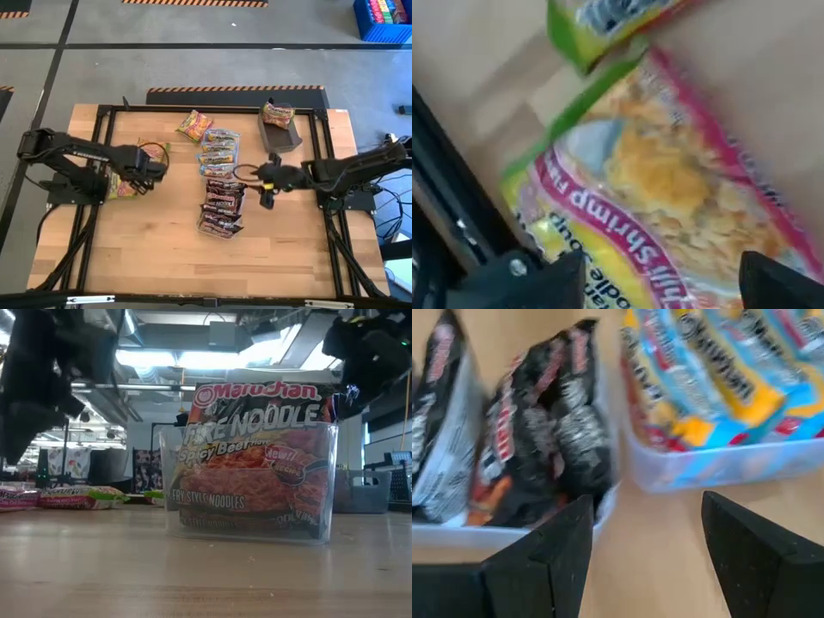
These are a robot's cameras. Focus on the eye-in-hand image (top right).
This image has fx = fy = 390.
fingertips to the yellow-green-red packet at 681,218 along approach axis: 1.3 inches
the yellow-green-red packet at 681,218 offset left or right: 0.4 inches to the right
